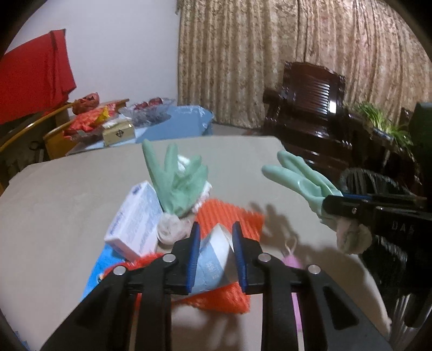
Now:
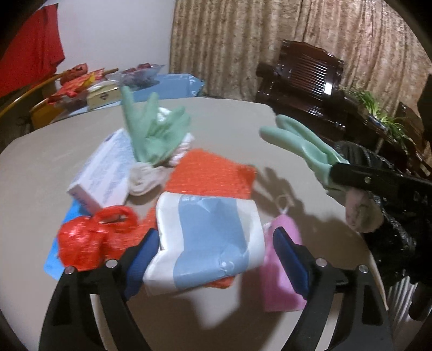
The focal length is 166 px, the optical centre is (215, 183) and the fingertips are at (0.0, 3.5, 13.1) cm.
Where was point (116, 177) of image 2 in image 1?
[147, 228]
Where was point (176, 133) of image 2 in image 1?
[197, 184]
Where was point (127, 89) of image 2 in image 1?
[149, 144]
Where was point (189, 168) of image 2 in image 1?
[209, 217]
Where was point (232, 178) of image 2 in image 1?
[246, 225]
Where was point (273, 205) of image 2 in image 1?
[282, 245]
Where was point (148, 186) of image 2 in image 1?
[176, 236]
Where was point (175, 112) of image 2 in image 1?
[193, 162]
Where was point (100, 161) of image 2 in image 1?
[134, 216]
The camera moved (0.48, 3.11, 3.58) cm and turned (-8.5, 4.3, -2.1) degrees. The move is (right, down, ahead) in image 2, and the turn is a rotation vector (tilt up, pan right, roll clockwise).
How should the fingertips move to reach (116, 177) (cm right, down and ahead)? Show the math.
Match in image 1: (147, 228)
Lens distortion: too large to triangulate
Estimated depth ≈ 15.4 cm
Right of the camera ≈ -10.6 cm
Down from the camera ≈ -0.7 cm
From the fingertips = (right, down, depth) - fingertips = (-10.6, -0.7, 15.4) - (0.0, 3.5, 13.1) = (-10.6, -4.2, 2.3) cm
If I closed now, would that point be between the fingertips? no
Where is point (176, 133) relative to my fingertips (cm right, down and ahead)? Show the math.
Match in image 1: (197, 184)
Lens distortion: too large to triangulate
Estimated depth ≈ 21.4 cm
Right of the camera ≈ -5.3 cm
Down from the camera ≈ -6.8 cm
From the fingertips = (right, down, depth) - fingertips = (-5.3, -6.8, 21.4) - (0.0, 3.5, 13.1) = (-5.3, -10.3, 8.3) cm
If I closed now, would that point be between the fingertips? no
